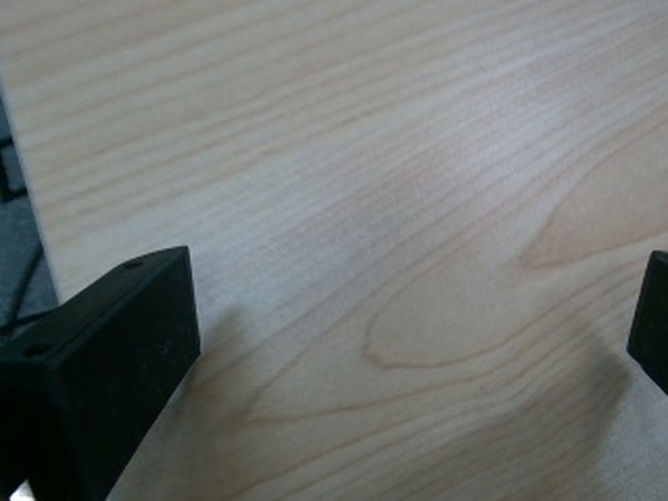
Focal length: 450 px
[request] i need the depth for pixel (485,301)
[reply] 10.2 cm
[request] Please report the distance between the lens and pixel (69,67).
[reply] 13.7 cm
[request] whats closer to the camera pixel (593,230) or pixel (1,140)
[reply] pixel (593,230)
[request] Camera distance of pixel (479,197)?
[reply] 11.2 cm
